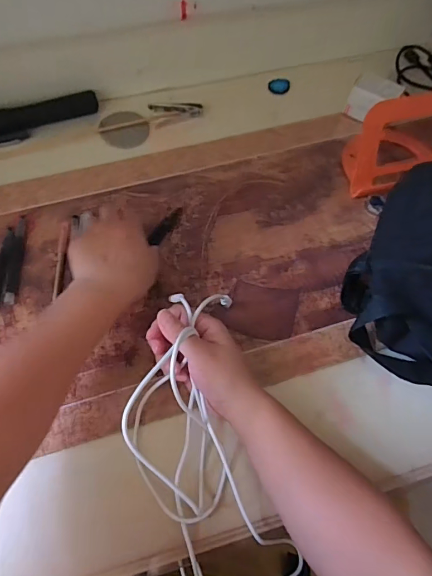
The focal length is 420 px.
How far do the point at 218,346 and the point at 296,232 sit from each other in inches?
8.82

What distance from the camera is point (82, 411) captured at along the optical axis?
0.398 m

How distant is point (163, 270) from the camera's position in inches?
18.95

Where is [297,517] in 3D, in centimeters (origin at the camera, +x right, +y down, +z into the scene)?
(6.9, 19.3, 33.9)

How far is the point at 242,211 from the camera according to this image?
0.533m

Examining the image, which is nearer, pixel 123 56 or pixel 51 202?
pixel 51 202

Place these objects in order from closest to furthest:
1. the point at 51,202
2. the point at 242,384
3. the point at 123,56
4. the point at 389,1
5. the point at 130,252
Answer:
the point at 242,384, the point at 130,252, the point at 51,202, the point at 123,56, the point at 389,1

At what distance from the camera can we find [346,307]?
46.9cm

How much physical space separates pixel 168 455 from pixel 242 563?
257 mm

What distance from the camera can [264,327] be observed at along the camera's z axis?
0.462 meters

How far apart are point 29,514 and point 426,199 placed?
506 mm

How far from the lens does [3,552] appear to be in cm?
33.5

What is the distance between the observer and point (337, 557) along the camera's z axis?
12.43 inches

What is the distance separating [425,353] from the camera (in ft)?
1.411

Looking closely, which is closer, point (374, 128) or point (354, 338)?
point (354, 338)

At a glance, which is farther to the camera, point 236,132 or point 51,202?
point 236,132

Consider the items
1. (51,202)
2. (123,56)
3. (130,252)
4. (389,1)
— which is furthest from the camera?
(389,1)

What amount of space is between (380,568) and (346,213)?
1.266 ft

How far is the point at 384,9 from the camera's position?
67.8 centimetres

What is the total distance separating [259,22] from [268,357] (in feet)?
1.575

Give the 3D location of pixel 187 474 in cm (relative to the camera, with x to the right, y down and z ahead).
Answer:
(-2.6, 17.3, 37.1)

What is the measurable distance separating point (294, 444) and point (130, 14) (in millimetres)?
550

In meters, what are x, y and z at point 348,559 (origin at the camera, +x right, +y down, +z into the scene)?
(0.102, 0.209, 0.310)
